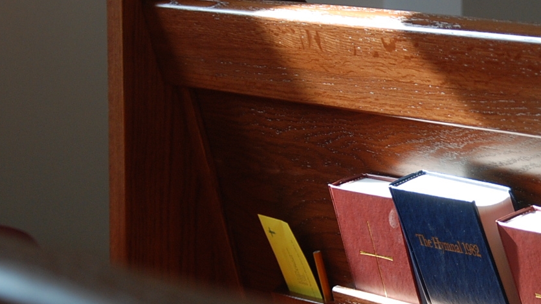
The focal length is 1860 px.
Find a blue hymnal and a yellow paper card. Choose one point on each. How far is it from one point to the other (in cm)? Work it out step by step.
Blue hymnal: pixel (455, 243), depth ≈ 180.5 cm
Yellow paper card: pixel (290, 259), depth ≈ 207.2 cm
Offset in the image plane ≈ 20.0 cm
Depth offset = 207.2 - 180.5 = 26.7 cm
Total distance = √(offset in the image plane² + depth offset²) = √(20.0² + 26.7²) = 33.4 cm
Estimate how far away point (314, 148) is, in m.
2.01
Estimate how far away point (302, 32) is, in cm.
192.1
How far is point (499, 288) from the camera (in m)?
1.81
